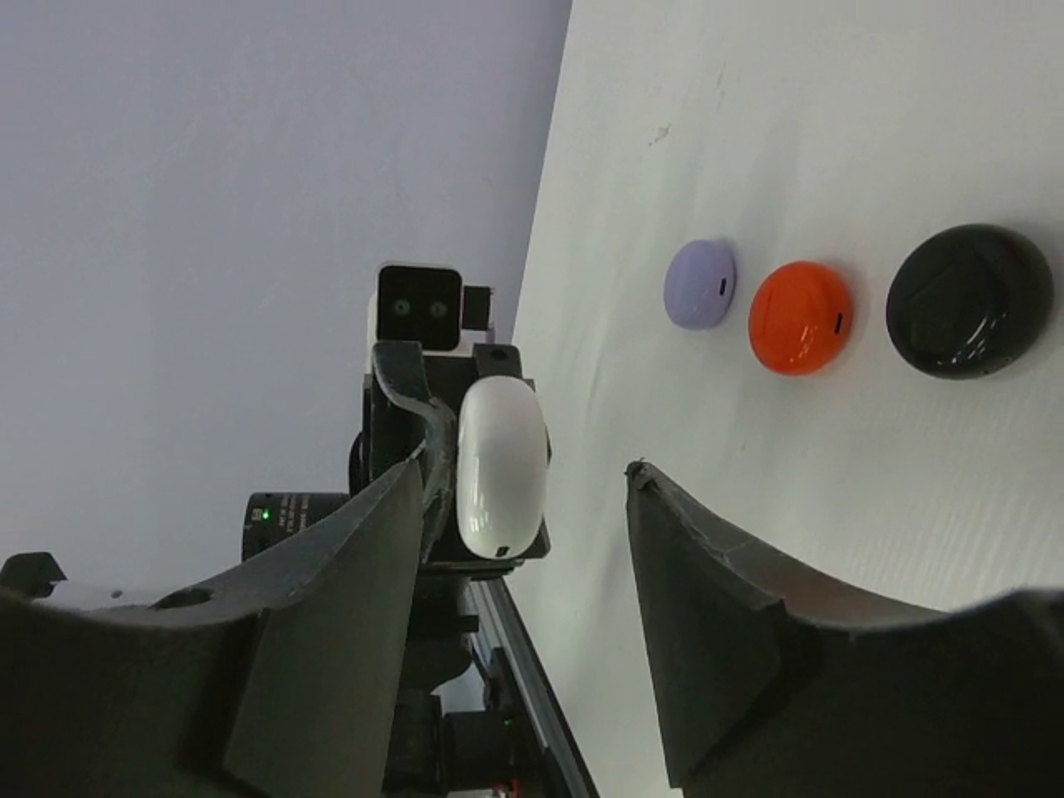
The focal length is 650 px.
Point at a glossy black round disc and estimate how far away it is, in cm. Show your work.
Position in the image: (970, 300)
Endpoints: (970, 225), (970, 376)
Span in the image = 376 − 225 = 151 px
Physical span ≈ 4.7 cm
Depth = focal length × physical span ÷ span in the image = 650 × 4.7 ÷ 151 = 20.2 cm
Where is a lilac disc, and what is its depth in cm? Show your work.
Position in the image: (700, 278)
Endpoints: (699, 241), (699, 328)
Span in the image = 328 − 241 = 87 px
Physical span ≈ 4.6 cm
Depth = focal length × physical span ÷ span in the image = 650 × 4.6 ÷ 87 = 34.4 cm
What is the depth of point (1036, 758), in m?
0.034
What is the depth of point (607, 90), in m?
0.532
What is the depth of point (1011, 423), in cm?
19.9
